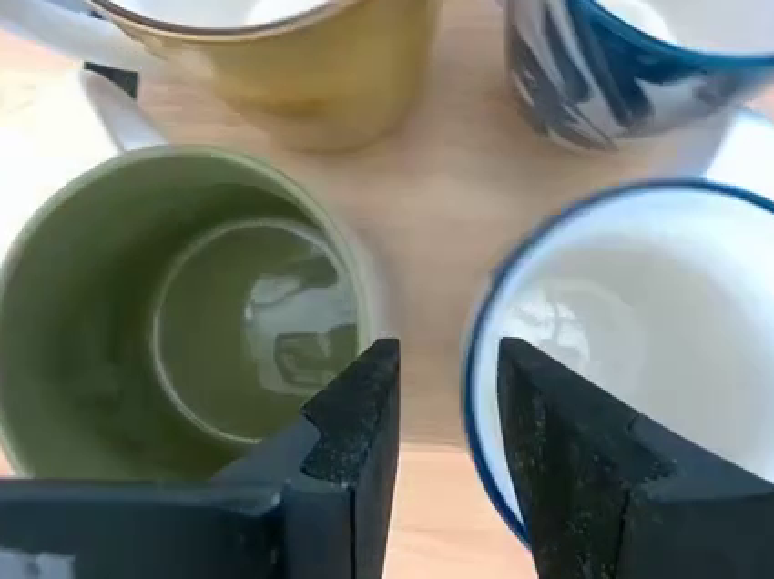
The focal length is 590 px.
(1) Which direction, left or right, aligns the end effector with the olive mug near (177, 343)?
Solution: With respect to the fingers, the olive mug near (177, 343) is located on the left.
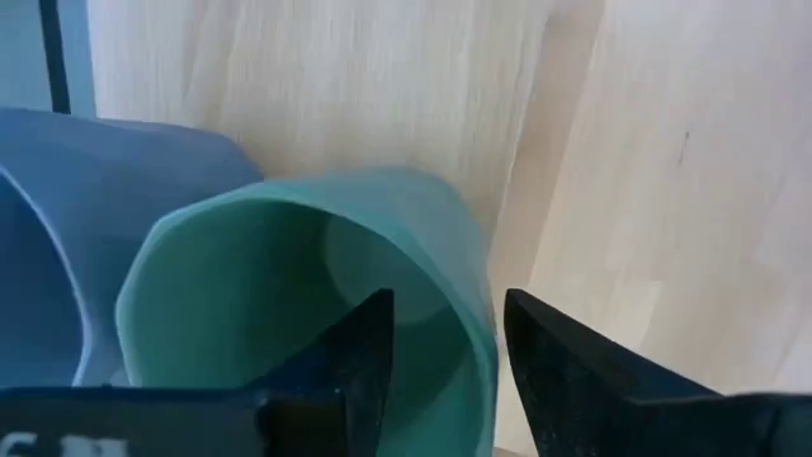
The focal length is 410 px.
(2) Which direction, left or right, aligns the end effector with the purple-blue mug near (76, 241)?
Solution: With respect to the fingers, the purple-blue mug near (76, 241) is located on the left.
